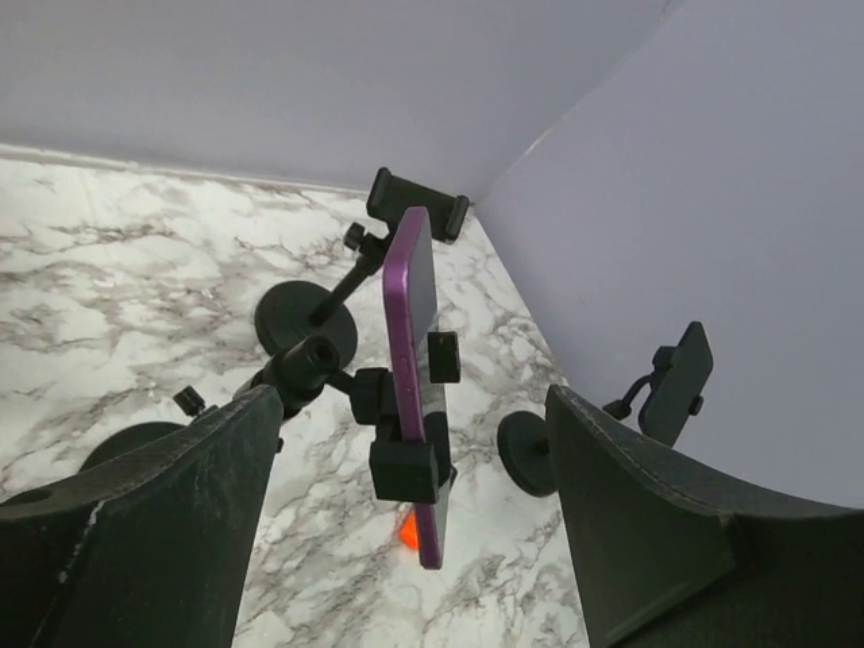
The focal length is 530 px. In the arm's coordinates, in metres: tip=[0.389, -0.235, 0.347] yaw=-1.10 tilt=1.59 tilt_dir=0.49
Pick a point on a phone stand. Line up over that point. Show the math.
Phone stand: pixel (294, 311)
Where the gripper would land: (120, 622)
Gap right in the image ~ 0.054 m
Gap up in the image ~ 0.288 m
Image right, in the arm's axes = (cos(yaw), sin(yaw)) = (cos(-1.10), sin(-1.10)) = (0.454, -0.891)
Image up, in the arm's axes = (-sin(yaw), cos(yaw)) = (0.891, 0.454)
Move = gap right * image right + gap up * image up = 0.054 * (0.454, -0.891) + 0.288 * (0.891, 0.454) = (0.281, 0.083) m
Target = tip + move = (0.389, -0.235) + (0.281, 0.083) = (0.670, -0.152) m
Length of the move = sqrt(0.281**2 + 0.083**2) = 0.293 m
Lined up already (within 0.02 m)? 0.293 >= 0.02, so no
